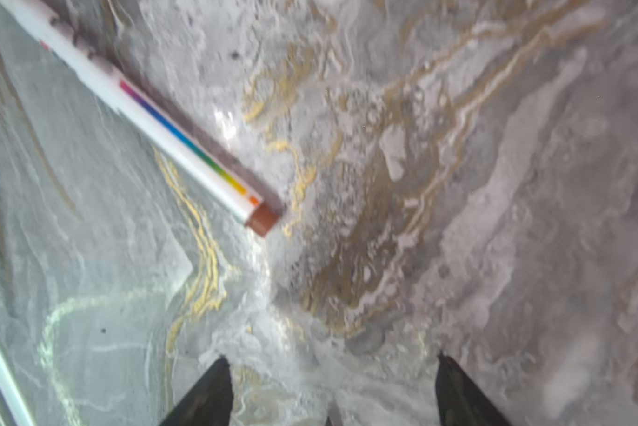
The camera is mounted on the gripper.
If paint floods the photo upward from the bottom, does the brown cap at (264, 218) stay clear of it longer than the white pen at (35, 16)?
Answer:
no
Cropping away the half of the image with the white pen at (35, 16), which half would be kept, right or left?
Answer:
right
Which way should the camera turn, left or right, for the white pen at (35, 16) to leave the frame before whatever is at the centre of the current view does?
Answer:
right
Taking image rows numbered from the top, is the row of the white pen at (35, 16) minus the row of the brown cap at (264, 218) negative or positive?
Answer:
negative
